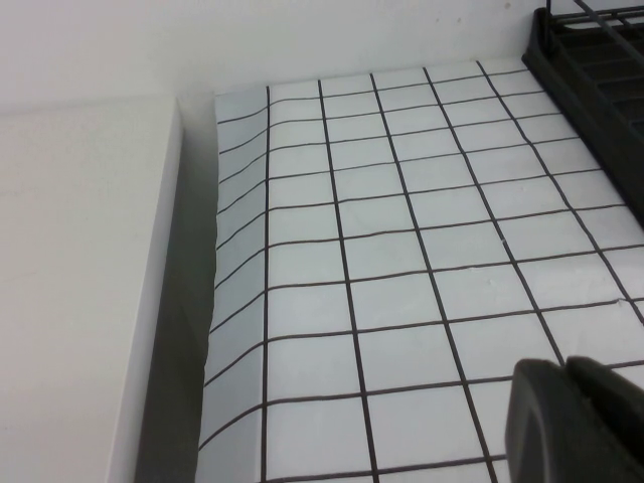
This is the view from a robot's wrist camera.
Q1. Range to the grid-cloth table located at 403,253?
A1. 48.3 centimeters

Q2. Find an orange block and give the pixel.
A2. orange block not visible

